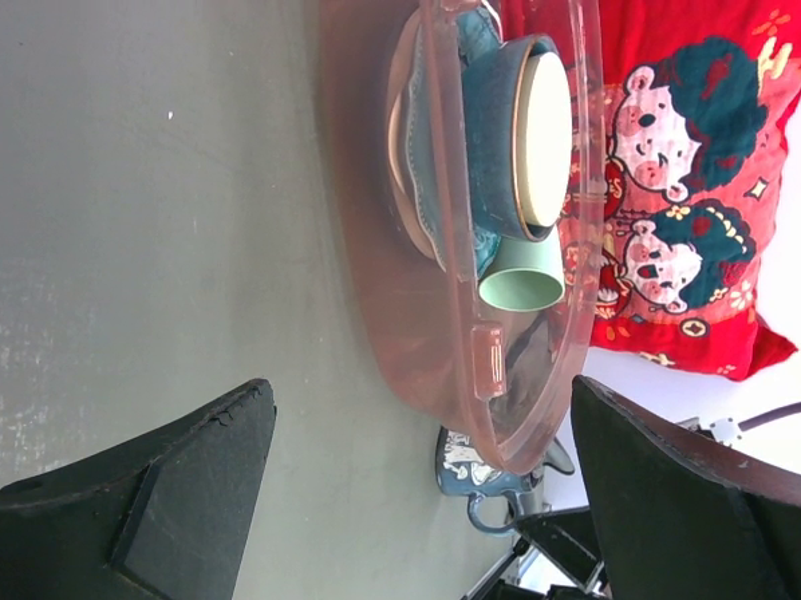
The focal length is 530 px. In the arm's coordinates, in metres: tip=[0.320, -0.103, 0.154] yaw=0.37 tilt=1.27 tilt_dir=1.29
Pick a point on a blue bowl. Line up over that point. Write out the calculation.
Blue bowl: at (492, 81)
Where the gripper would land: (123, 368)
Offset right in the image ≈ 0.176 m
Offset up in the image ≈ 0.167 m
Image right, in the arm's axes = (cos(yaw), sin(yaw)) = (cos(0.37), sin(0.37)) = (0.932, 0.362)
Image up, in the arm's axes = (-sin(yaw), cos(yaw)) = (-0.362, 0.932)
Move = offset right × image right + offset up × image up = 0.176 × (0.932, 0.362) + 0.167 × (-0.362, 0.932) = (0.104, 0.219) m
Goal = tip + move = (0.320, -0.103) + (0.104, 0.219) = (0.424, 0.116) m
Length of the move = √(0.104² + 0.219²) = 0.242 m
Lined up before the move (within 0.02 m)? 0.242 ≥ 0.02, so no
